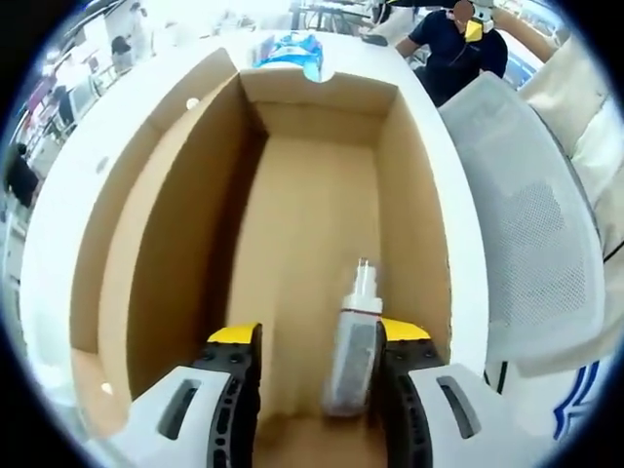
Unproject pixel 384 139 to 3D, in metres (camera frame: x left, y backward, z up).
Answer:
(-0.067, -0.190, 0.095)

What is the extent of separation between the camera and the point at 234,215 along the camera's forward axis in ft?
0.58

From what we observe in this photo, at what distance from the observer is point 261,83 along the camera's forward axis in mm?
151

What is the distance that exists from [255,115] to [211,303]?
19.1cm

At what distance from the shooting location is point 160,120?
6.95 inches

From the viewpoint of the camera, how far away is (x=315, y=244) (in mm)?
174

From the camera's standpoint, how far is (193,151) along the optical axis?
0.365 ft

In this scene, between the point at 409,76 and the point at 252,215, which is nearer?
the point at 252,215

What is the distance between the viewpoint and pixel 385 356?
74 millimetres

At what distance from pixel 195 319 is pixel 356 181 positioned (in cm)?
19.3

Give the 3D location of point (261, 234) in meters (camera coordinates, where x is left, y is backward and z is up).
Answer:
(0.050, -0.173, -0.002)

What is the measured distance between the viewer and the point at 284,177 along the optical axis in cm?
19.7

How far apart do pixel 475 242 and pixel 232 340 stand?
0.26m

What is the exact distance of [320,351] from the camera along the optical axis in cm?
14.1

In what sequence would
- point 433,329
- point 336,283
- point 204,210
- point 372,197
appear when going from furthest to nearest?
1. point 372,197
2. point 336,283
3. point 204,210
4. point 433,329

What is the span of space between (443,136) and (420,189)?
236 mm

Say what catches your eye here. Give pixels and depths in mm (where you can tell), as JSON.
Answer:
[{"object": "open brown cardboard shoe box", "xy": [157, 244], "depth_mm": 86}, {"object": "white collar", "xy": [362, 303], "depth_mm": 107}, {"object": "grey mesh chair", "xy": [527, 234]}]

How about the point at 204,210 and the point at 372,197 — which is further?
the point at 372,197
